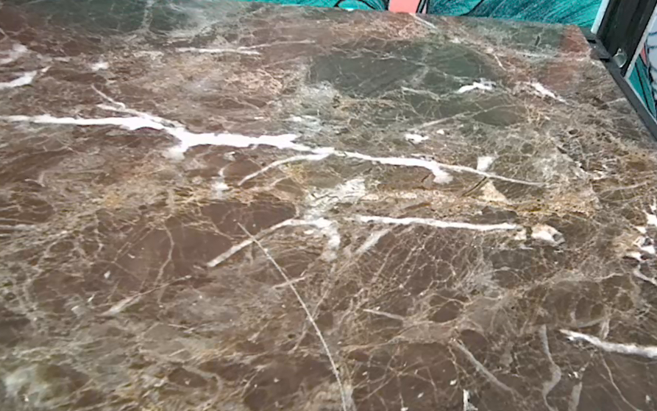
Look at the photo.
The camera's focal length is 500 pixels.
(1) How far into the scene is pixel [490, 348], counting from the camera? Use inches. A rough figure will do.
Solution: 8in
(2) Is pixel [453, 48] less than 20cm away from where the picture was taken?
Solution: no
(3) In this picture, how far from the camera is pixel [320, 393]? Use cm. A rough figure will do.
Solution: 19cm
